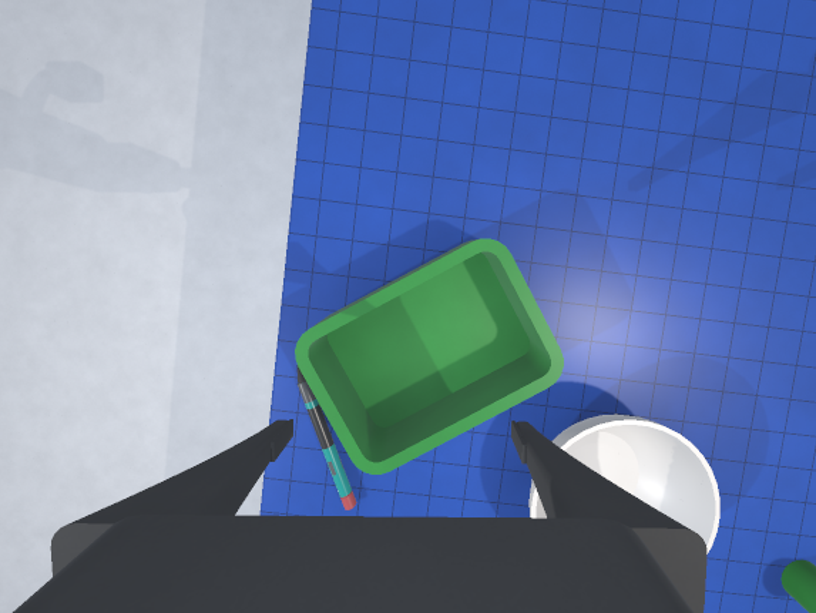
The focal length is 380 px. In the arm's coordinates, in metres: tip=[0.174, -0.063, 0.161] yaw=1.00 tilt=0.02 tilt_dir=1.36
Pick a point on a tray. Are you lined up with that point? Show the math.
Tray: pixel (429, 355)
Where the gripper would land: (413, 336)
Error right in the picture ≈ 0.011 m
Error up in the picture ≈ -0.014 m
Picture right, in the arm's axes = (cos(yaw), sin(yaw)) = (cos(1.00), sin(1.00)) = (0.540, 0.841)
Picture up, in the arm's axes = (-sin(yaw), cos(yaw)) = (-0.841, 0.540)
Move = error right * picture right + error up * picture up = 0.011 * (0.540, 0.841) + (-0.014) * (-0.841, 0.540) = (0.018, 0.002) m
Target = tip + move = (0.174, -0.063) + (0.018, 0.002) = (0.192, -0.061) m
Length of the move = sqrt(0.018^2 + 0.002^2) = 0.018 m
Lined up (within 0.02 m)? 0.018 < 0.02, so yes
